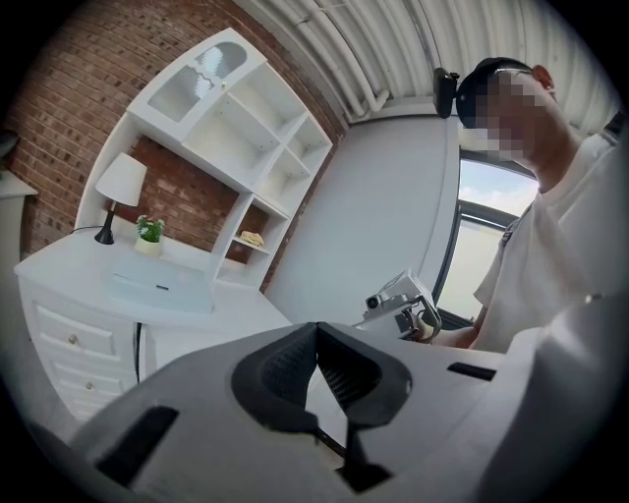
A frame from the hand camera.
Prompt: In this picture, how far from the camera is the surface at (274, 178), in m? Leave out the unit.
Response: 1.001

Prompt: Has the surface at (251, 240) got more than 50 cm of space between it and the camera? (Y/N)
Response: Y

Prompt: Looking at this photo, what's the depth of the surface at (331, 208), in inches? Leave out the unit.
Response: 47.0

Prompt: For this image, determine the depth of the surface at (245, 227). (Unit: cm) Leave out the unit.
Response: 101.3

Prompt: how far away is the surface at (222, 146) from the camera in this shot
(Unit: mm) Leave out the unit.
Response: 679

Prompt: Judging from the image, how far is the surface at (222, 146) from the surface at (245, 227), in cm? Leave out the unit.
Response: 55.3

